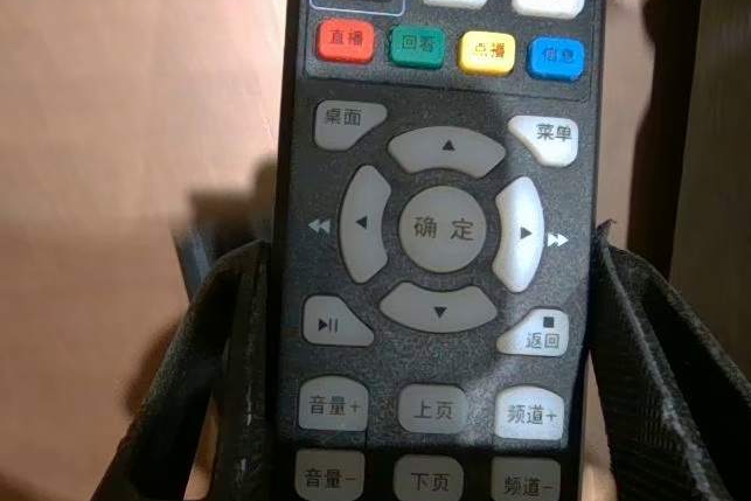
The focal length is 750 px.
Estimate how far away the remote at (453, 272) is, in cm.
9.3
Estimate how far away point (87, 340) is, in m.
0.366
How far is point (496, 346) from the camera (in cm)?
9.2
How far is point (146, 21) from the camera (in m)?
0.240
